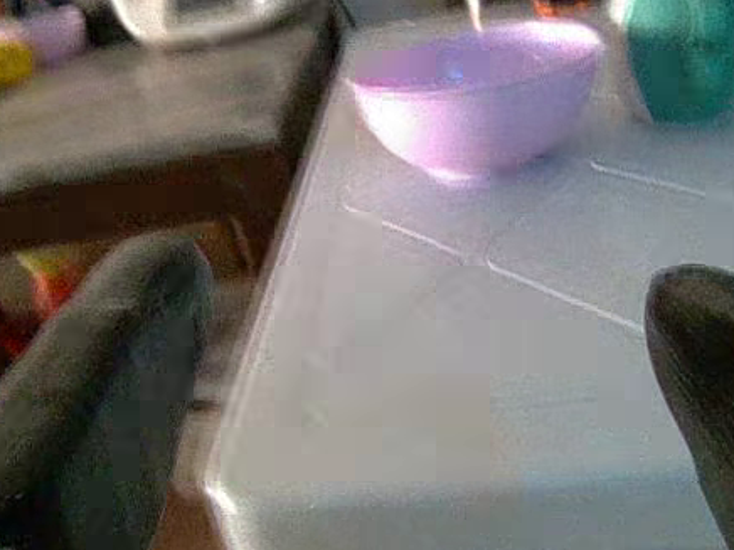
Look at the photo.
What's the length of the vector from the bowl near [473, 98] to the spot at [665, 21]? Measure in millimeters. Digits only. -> 120
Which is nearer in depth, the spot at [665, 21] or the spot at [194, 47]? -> spot at [665, 21]
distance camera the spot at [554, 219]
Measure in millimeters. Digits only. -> 318
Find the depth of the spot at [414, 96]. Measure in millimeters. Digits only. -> 323
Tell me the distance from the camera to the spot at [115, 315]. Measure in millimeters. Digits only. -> 75
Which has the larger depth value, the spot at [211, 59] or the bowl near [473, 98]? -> spot at [211, 59]
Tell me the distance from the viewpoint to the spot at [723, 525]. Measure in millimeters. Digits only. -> 83
